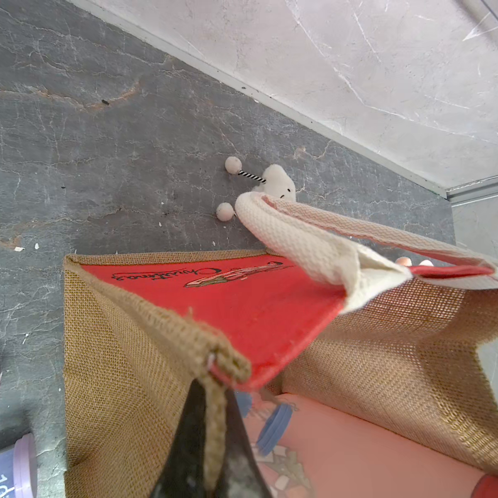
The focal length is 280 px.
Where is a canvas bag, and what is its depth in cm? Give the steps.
Pixel: (390, 365)
Edge pixels: (64, 347), (492, 339)
Apparent size = sqrt((492 - 64)^2 + (347 - 339)^2) = 428 px
True size: about 31.1 cm
Depth = focal length * true size / apparent size = 280 * 31.1 / 428 = 20.3 cm
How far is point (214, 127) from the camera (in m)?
0.382
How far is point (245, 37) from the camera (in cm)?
36.4
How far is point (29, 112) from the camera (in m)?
0.280
